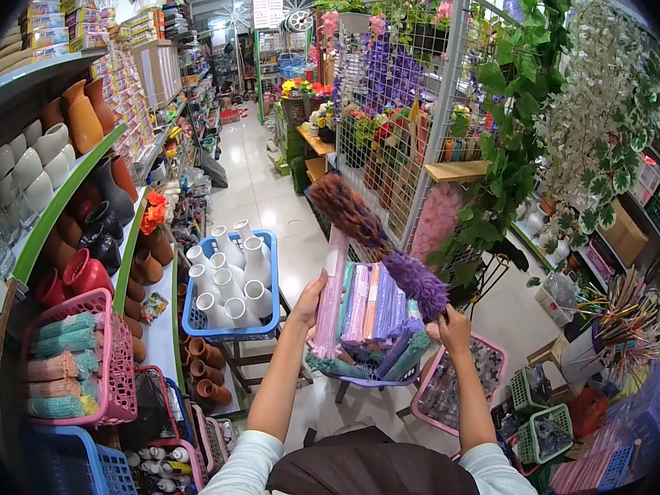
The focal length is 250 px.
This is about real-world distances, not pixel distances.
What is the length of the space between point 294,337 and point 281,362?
2.15 inches

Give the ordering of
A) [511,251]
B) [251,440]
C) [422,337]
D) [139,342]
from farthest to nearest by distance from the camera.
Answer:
[511,251], [139,342], [422,337], [251,440]

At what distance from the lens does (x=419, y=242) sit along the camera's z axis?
95.2 centimetres

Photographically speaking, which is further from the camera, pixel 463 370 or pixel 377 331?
pixel 377 331

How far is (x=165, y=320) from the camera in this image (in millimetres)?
918

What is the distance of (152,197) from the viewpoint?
933 mm

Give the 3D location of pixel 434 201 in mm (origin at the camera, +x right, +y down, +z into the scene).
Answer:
(374, -164, 844)

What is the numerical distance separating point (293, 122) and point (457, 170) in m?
1.798

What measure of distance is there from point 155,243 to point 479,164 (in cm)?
142.0

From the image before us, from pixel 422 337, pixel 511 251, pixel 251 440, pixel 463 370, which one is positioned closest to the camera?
pixel 251 440

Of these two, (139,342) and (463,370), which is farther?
(139,342)

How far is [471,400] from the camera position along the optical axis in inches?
14.93

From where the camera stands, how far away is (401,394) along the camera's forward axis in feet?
4.025

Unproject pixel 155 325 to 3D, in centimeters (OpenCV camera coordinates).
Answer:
(-77.5, 34.4, 89.7)

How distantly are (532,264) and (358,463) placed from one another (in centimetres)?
248.8

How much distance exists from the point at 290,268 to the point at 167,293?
1.136 m

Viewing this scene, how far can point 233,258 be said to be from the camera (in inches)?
33.88

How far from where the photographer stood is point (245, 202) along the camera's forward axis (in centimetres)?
241.0

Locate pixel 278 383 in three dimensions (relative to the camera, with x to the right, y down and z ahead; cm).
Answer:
(-9.1, 24.2, 39.8)

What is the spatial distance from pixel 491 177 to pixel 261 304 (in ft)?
2.816

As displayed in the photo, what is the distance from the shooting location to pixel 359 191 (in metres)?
1.421

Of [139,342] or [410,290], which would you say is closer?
[410,290]

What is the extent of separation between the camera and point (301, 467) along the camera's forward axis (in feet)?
0.730
